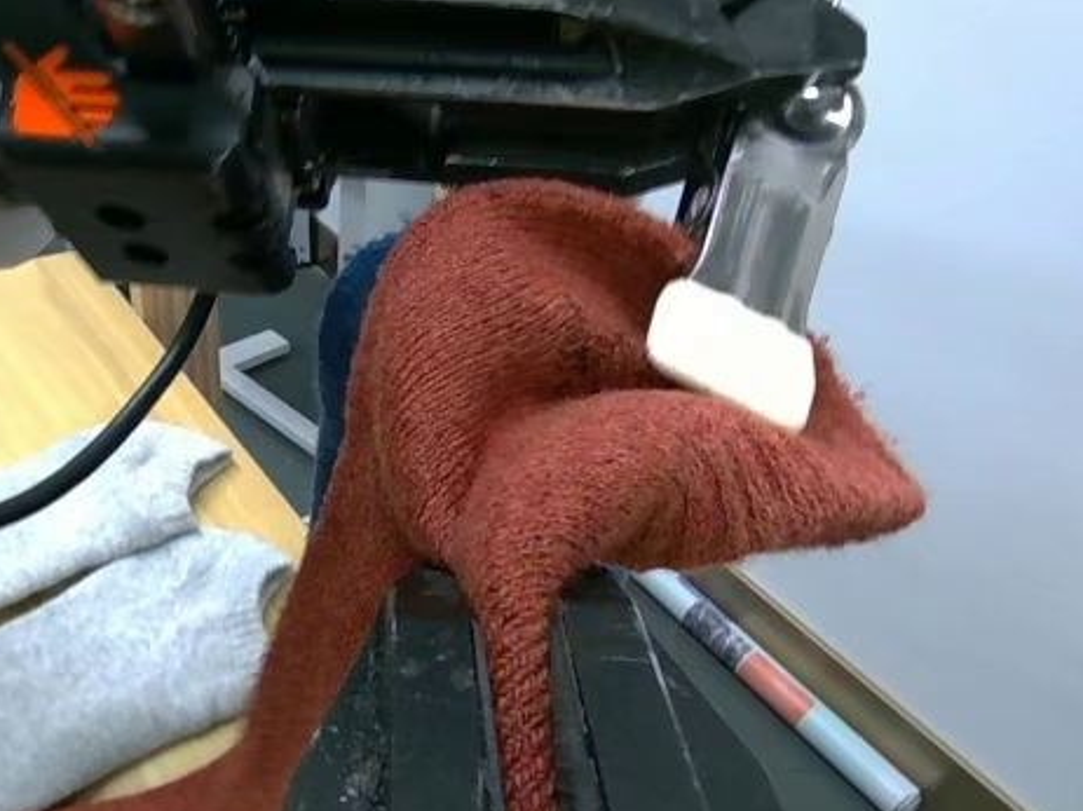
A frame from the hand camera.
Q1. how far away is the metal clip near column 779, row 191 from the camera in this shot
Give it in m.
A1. 0.102 metres

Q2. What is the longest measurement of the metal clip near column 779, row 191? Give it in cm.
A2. 2.6 centimetres

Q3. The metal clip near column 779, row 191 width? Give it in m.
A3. 0.013 metres

